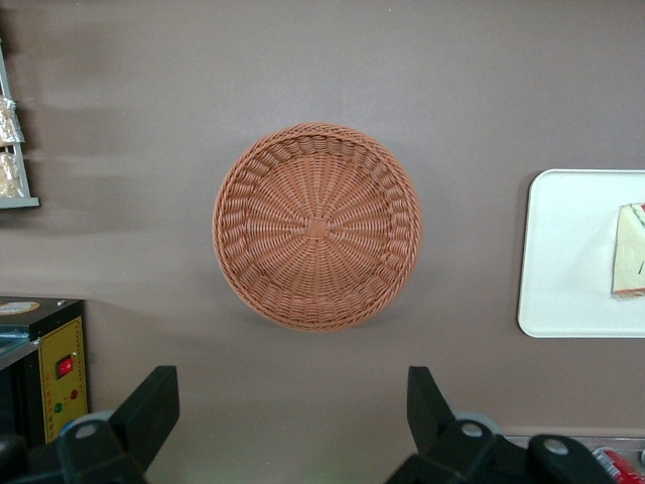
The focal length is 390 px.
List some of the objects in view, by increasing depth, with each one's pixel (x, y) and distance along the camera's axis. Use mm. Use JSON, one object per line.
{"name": "black and yellow machine", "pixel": [43, 379], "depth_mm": 529}
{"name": "clear plastic food package", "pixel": [11, 186], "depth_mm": 556}
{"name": "gray display rack", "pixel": [27, 200], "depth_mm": 563}
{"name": "round wicker basket", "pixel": [316, 226], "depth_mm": 588}
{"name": "white rectangular tray", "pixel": [571, 223], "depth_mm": 599}

